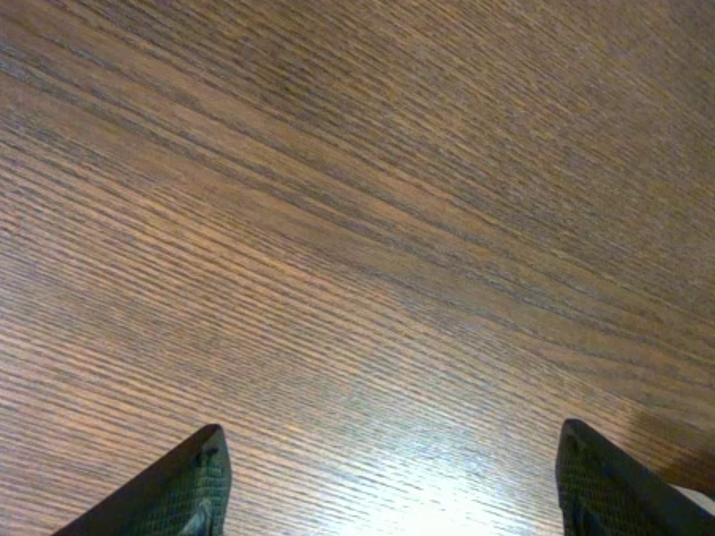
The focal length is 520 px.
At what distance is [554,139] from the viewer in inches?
6.20

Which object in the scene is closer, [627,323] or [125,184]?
[125,184]

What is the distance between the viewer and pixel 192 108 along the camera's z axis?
5.39 inches

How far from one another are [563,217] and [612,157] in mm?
26

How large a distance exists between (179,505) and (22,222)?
0.09 metres

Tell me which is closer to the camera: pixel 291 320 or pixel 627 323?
pixel 291 320

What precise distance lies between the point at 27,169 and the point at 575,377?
0.17 m

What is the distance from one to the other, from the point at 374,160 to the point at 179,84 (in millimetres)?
55

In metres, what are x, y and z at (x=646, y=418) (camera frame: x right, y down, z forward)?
(0.109, 0.057, 0.185)

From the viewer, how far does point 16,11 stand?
126mm

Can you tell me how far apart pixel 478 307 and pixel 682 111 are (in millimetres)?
97

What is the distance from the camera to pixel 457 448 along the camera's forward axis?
0.17m

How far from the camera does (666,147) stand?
16.6 centimetres

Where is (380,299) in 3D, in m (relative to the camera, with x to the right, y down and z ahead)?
(0.007, 0.010, 0.156)

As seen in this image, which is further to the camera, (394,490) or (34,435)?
(394,490)

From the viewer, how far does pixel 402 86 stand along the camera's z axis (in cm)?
14.6

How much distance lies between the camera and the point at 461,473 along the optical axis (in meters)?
0.17

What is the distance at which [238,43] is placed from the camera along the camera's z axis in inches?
5.35

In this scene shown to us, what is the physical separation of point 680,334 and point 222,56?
18.0 cm

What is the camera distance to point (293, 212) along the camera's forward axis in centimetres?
14.7

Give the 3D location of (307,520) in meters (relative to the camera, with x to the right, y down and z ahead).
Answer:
(-0.016, 0.081, 0.165)
